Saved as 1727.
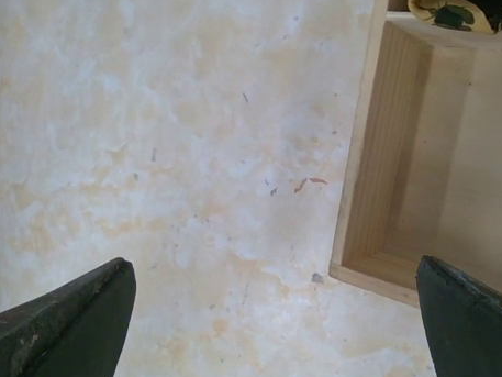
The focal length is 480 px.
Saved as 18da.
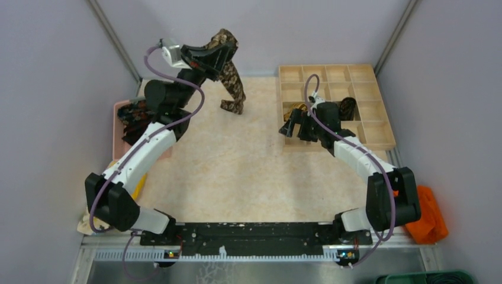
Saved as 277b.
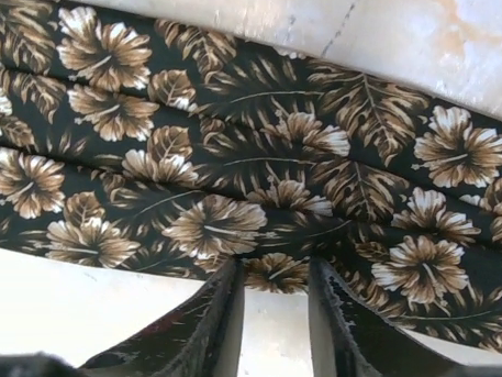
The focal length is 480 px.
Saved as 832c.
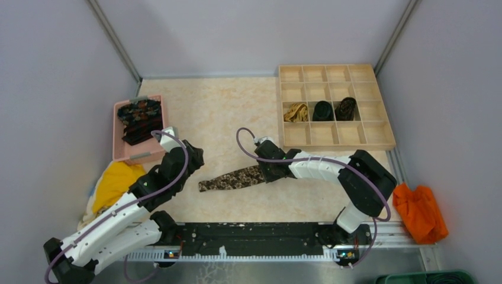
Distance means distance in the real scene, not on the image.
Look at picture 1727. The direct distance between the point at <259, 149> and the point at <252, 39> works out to 0.07 m.
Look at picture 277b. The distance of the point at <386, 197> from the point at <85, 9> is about 0.10 m.
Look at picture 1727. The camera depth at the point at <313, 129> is 0.27 m.
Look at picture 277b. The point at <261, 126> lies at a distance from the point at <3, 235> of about 0.09 m.
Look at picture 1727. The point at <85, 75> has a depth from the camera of 0.40 m.
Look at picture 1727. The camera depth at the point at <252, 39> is 0.29 m.
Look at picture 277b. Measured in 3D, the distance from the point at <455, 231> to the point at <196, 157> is 0.08 m.
